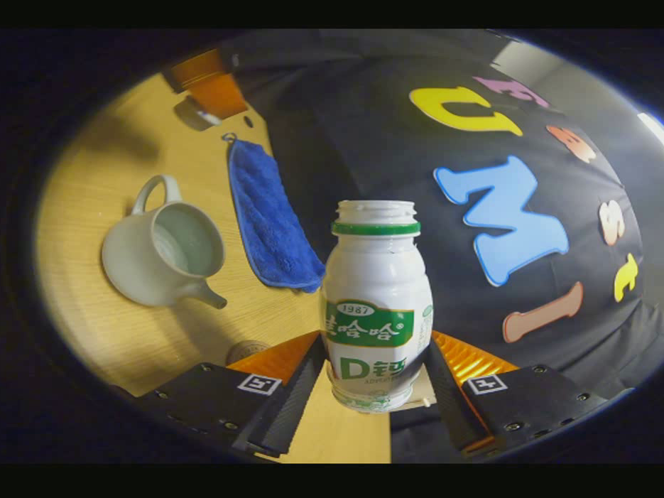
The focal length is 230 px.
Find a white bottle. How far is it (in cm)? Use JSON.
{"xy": [376, 290], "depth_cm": 9.8}
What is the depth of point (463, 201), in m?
0.477
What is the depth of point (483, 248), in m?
0.468
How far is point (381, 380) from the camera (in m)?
0.112
